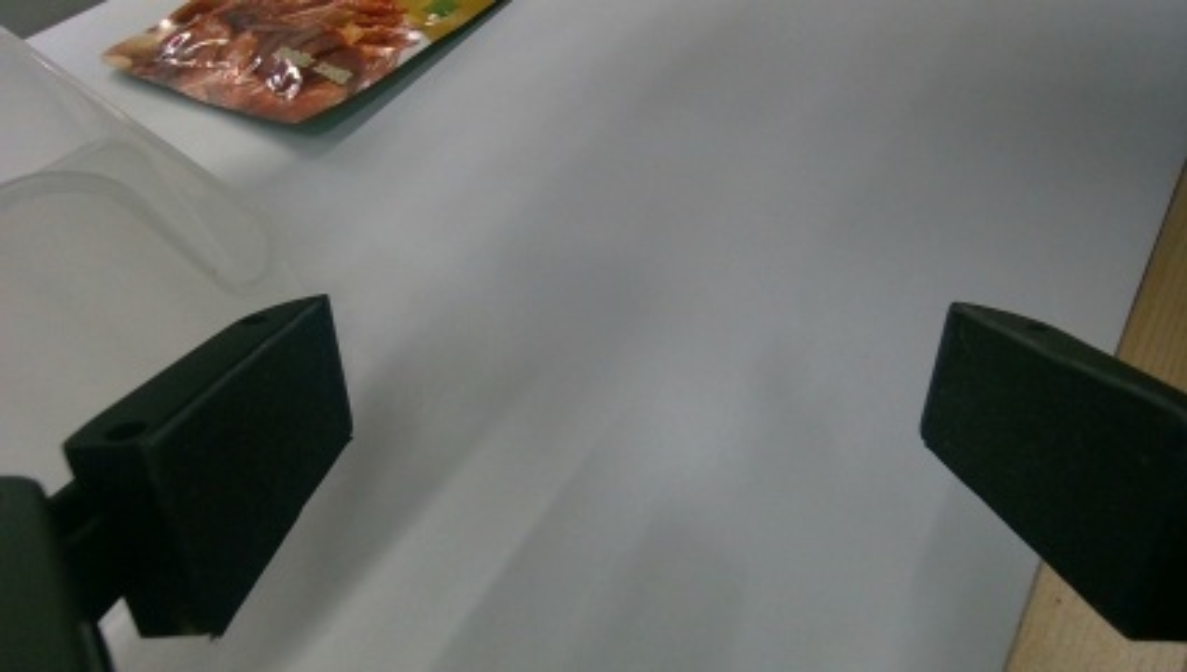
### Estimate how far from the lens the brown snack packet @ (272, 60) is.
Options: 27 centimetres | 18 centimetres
27 centimetres

